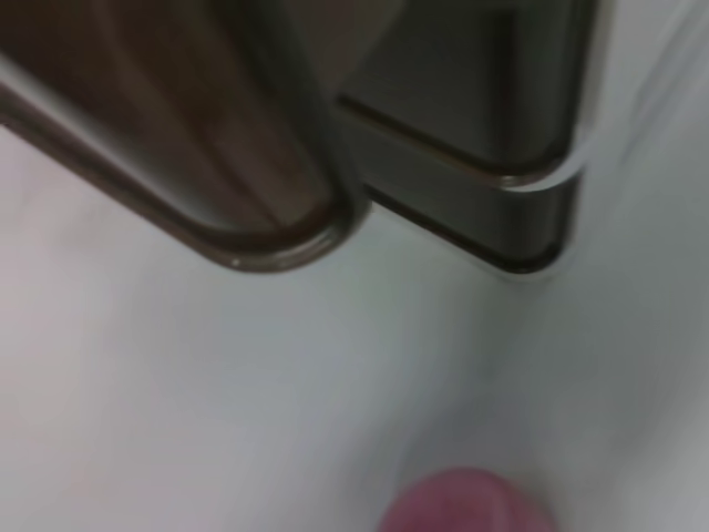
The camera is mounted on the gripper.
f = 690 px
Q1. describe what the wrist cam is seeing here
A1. Dark, shiny shapes with rounded, rimmed corners fill the top of the frame, over a pale, blurry surface. A rounded pink object is partly visible at the bottom edge. The whole shot is soft and out of focus.

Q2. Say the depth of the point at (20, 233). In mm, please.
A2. 337

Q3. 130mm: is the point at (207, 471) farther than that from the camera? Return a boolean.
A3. True

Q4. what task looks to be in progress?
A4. Not clear from this frame; maybe reaching for something on the pale surface

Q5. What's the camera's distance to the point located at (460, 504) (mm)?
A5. 250

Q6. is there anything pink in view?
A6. Yes, at the bottom edge

